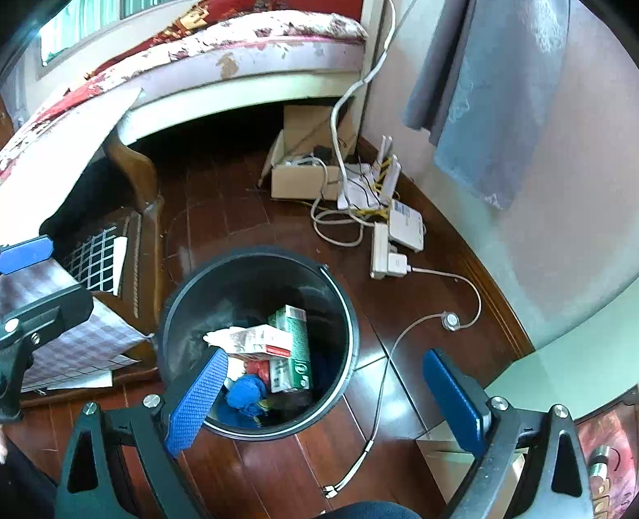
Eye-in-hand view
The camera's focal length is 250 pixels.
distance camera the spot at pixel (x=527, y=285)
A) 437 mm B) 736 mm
A) 437 mm
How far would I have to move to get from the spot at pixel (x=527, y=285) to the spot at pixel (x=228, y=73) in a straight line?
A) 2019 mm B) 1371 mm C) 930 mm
C) 930 mm
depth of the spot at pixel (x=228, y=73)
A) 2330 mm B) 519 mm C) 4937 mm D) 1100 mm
B) 519 mm
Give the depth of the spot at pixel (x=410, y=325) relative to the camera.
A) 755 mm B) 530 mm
B) 530 mm
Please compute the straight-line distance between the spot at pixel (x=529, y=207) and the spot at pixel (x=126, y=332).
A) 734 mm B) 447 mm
A) 734 mm
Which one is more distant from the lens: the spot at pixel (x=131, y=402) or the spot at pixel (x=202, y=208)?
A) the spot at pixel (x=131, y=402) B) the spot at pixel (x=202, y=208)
B) the spot at pixel (x=202, y=208)
